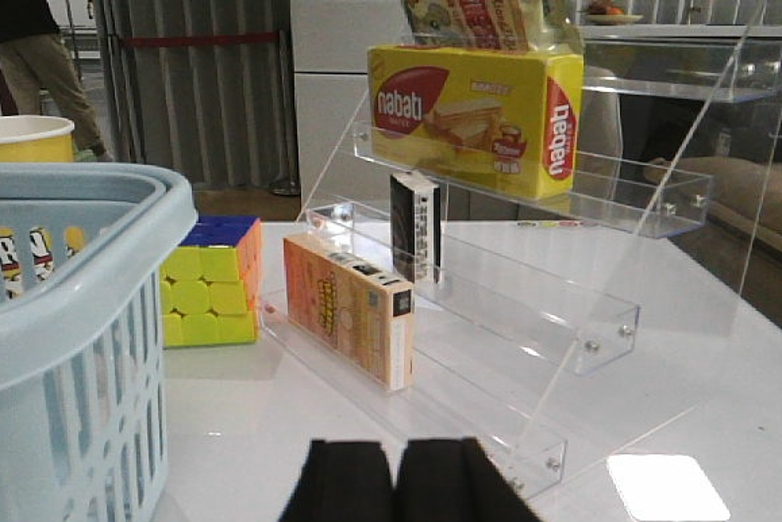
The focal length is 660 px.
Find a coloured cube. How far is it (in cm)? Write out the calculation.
Location: (211, 276)
Edge pixels: (210, 215), (210, 344)
Span in the image = 344 - 215 = 129 px
Physical span ≈ 11.5 cm
Depth = focal length * physical span / span in the image = 660 * 11.5 / 129 = 58.8 cm
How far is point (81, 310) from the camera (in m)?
0.208
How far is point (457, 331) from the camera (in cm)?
59.9
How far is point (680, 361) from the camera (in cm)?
55.4
